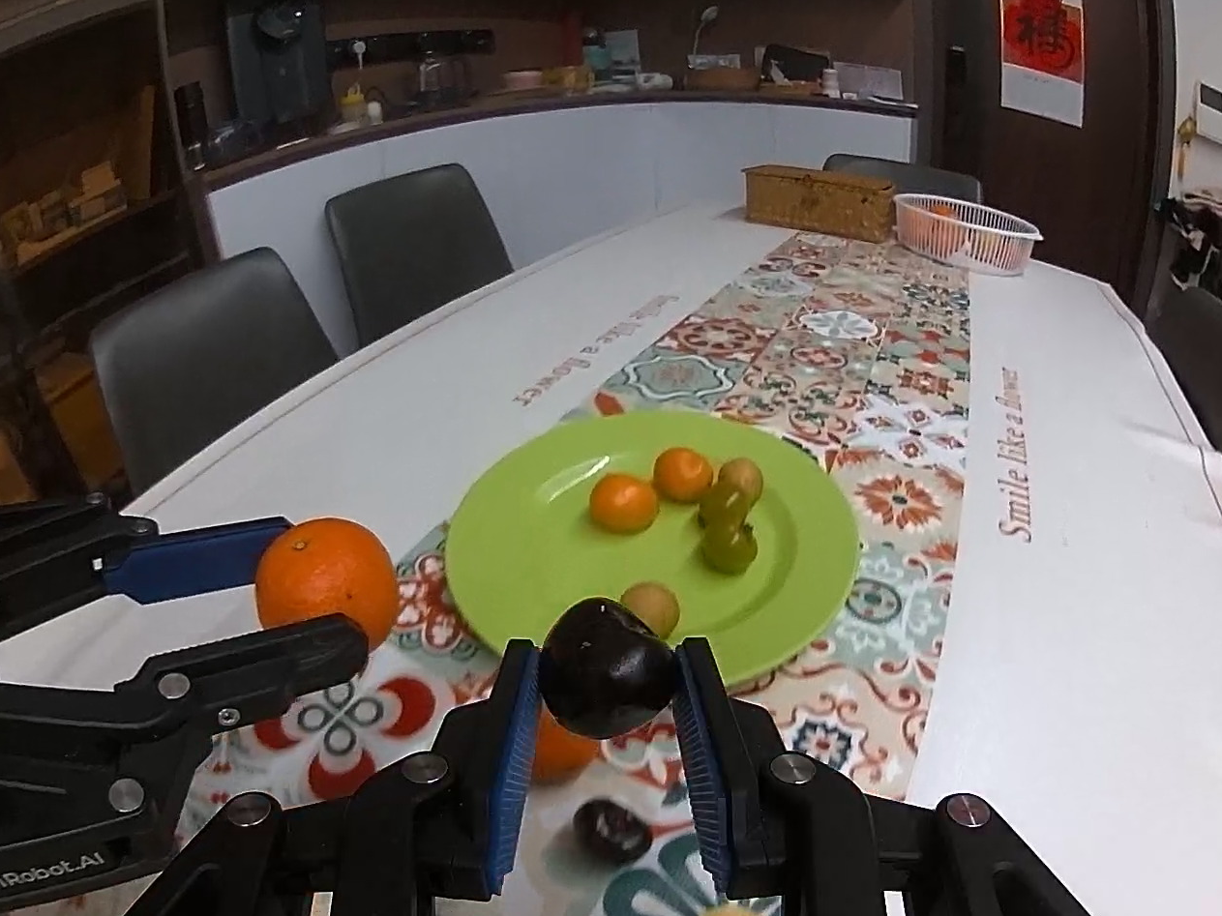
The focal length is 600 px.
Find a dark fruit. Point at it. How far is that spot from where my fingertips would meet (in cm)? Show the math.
Where the fingertips would meet: at (612, 659), depth ≈ 12.9 cm
Dark fruit: at (606, 686), depth ≈ 10.5 cm
Forward = object depth - fingertip depth = 10.5 - 12.9 = -2.4 cm
Right of the fingertips ≈ -0.1 cm
Down from the fingertips ≈ -0.2 cm
Total distance = √(forward² + right² + down²) = √((-2.4)² + (-0.1)² + (-0.2)²) = 2.4 cm
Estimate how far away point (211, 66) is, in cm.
87.9
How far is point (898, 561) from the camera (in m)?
0.300
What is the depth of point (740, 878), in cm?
6.3
